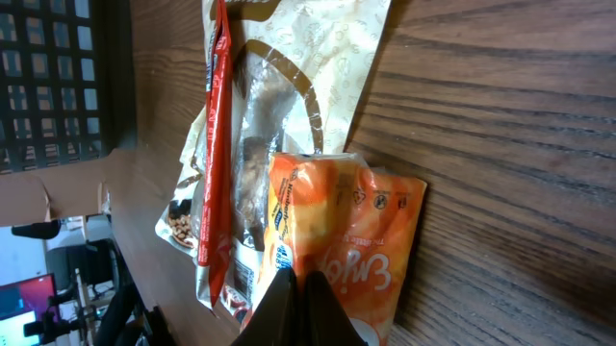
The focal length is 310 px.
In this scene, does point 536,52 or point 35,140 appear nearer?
point 536,52

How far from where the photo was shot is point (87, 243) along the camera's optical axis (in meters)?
3.18

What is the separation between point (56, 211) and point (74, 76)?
0.49 meters

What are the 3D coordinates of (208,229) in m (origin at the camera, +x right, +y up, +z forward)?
(-0.046, -0.028, 0.149)

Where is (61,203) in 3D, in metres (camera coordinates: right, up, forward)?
(-0.565, -0.073, 0.715)

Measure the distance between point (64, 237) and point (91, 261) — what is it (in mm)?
358

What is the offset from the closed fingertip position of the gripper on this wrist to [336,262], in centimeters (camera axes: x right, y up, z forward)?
(1.0, 0.7, 0.0)

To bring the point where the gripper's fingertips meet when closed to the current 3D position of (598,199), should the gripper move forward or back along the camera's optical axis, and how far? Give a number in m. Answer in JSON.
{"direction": "back", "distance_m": 0.020}

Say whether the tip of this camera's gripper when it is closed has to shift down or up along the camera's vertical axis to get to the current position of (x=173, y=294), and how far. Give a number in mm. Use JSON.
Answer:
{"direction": "down", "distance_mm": 119}

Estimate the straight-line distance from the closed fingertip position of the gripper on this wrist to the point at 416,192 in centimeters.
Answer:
4.8

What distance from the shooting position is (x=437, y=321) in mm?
112

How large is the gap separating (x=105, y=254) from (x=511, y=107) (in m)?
3.87

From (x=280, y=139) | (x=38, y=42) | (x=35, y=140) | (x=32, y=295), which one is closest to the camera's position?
(x=280, y=139)

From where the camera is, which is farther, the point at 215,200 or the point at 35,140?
the point at 35,140

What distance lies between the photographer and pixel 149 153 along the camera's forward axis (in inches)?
15.75

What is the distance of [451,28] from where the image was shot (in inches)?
3.82

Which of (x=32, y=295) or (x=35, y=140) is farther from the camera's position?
(x=32, y=295)

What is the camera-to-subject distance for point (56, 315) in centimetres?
283.7

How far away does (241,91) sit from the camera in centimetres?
14.0

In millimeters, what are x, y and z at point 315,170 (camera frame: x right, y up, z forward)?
(3, 0, 88)

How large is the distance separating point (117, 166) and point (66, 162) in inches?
7.89

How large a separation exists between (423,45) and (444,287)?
0.275ft

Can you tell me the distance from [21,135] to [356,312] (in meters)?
0.44

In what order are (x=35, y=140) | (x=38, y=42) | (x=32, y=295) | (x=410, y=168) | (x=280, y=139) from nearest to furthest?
(x=410, y=168) < (x=280, y=139) < (x=38, y=42) < (x=35, y=140) < (x=32, y=295)

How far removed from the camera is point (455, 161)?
10.1 cm

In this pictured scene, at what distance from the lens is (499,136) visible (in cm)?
9.0

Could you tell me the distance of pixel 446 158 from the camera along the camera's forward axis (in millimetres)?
103
